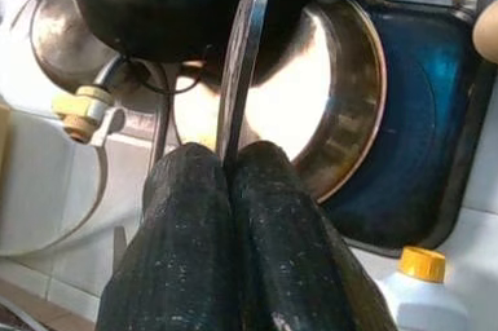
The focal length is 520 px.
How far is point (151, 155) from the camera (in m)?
0.688
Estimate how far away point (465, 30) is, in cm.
50.1
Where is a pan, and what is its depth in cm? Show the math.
Position in the image: (401, 201)
Endpoints: (389, 255), (433, 6)
Apparent span = √((433 - 389)² + (255 - 6)²) = 253 px
True span ≈ 25.7 cm
Distance = focal length × true span / apparent span = 520 × 25.7 / 253 = 52.8 cm
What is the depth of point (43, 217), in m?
0.804
